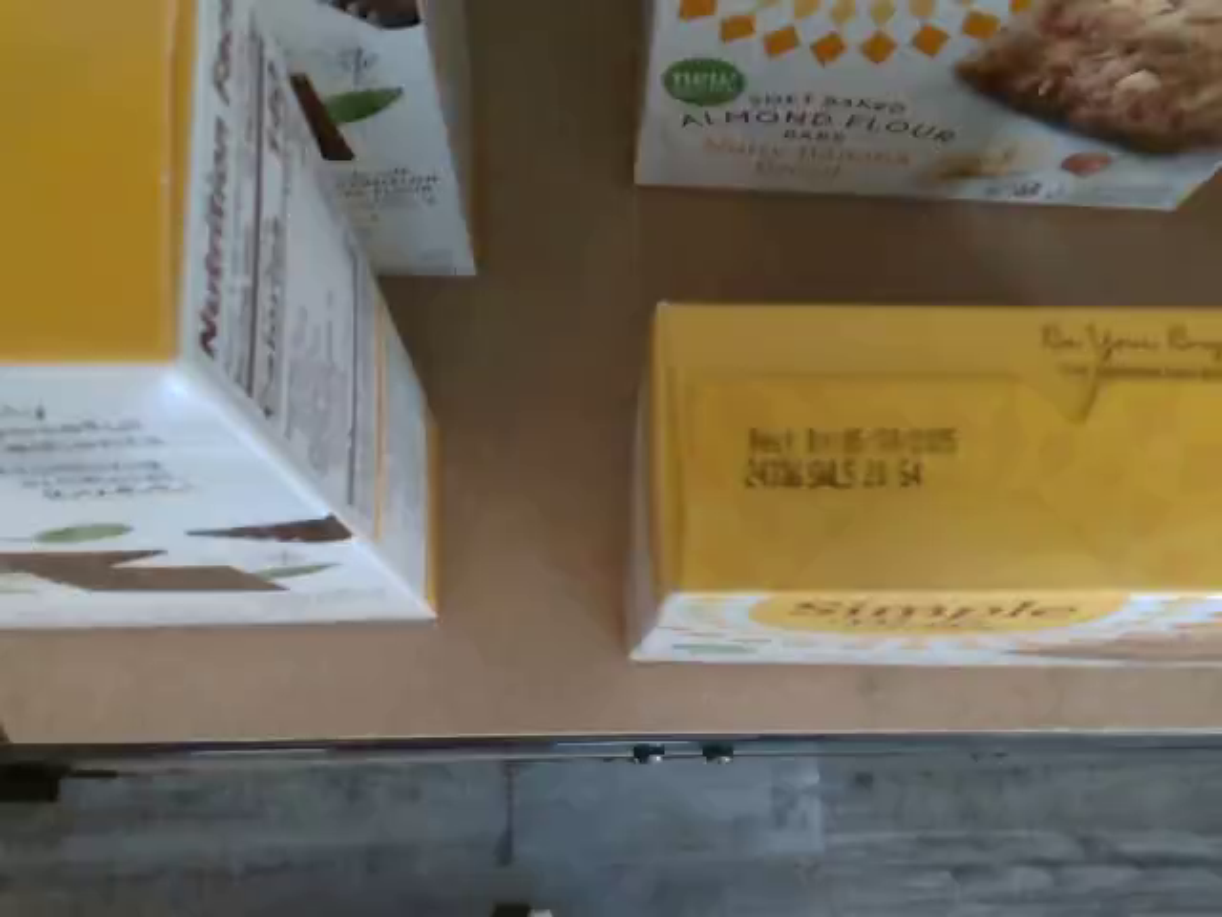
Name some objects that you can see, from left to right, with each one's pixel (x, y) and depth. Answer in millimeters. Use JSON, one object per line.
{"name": "yellow and white box", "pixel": [212, 407], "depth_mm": 117}
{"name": "yellow and white box", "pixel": [382, 86], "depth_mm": 224}
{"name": "yellow and white box", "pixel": [888, 486], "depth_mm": 168}
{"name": "yellow and white box", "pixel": [1035, 102], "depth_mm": 277}

